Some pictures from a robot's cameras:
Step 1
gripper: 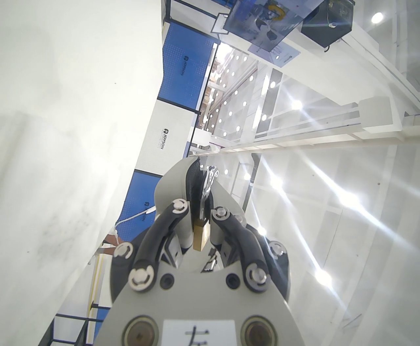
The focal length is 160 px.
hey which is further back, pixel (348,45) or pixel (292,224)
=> pixel (292,224)
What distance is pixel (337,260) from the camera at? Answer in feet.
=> ~14 feet
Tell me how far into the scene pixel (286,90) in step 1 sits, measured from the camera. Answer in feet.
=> ~21 feet
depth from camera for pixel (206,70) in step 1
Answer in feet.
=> ~10 feet
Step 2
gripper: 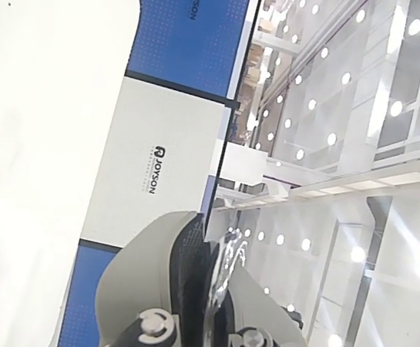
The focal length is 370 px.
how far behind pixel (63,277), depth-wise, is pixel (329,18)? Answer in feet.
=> ~30 feet
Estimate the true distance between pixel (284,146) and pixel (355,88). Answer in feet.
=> ~8 feet
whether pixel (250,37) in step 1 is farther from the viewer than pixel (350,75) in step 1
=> no
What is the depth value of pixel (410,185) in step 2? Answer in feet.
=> ~24 feet
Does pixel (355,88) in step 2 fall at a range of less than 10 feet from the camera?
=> no
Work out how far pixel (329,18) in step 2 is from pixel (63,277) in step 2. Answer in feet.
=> ~34 feet
